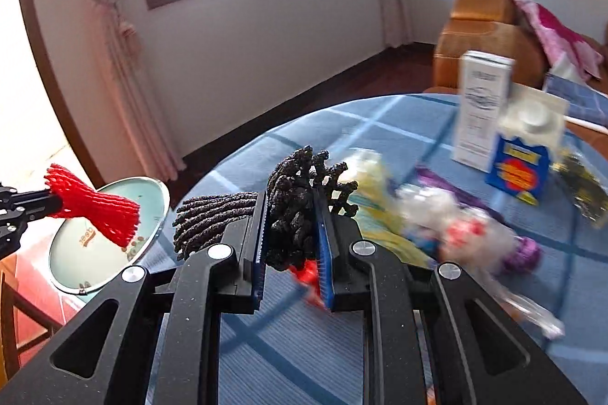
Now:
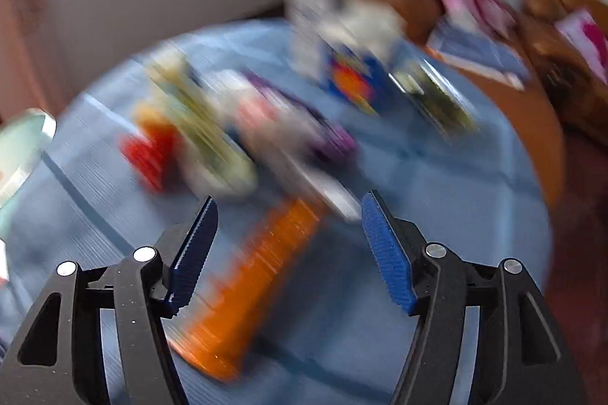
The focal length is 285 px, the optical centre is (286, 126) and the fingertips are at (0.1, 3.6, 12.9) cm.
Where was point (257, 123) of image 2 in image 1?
[464, 241]
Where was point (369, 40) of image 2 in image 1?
[542, 133]
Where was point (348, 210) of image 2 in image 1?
[553, 330]
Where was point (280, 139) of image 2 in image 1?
[484, 257]
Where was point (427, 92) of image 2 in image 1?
[576, 175]
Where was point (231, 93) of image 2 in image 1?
[428, 204]
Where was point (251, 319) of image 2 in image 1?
out of view
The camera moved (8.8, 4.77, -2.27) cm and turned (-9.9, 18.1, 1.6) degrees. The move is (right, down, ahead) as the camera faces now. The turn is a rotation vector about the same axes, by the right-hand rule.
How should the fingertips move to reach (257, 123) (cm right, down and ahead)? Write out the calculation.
Same point in image 1: (464, 241)
Lens distortion: too large to triangulate
Depth by eye: about 21.3 cm
Right of the camera = (x - centre x) * depth / focal length = (257 - 286) * 21.3 / 285 = -2.2 cm
Down from the camera = (y - centre y) * depth / focal length = (123 - 126) * 21.3 / 285 = -0.2 cm
From the fingertips = (right, down, depth) - fingertips = (-2.2, -0.2, 21.3) - (0.1, 3.6, 12.9) = (-2.3, -3.8, 8.4) cm
If I closed now, would that point be between the fingertips? no
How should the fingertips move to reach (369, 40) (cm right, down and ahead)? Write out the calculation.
Same point in image 1: (542, 133)
Lens distortion: too large to triangulate
Depth by eye: about 27.5 cm
Right of the camera: about 8.6 cm
Down from the camera: about -8.8 cm
From the fingertips = (right, down, depth) - fingertips = (8.6, -8.8, 27.5) - (0.1, 3.6, 12.9) = (8.5, -12.4, 14.6) cm
If I closed now, would that point be between the fingertips? no
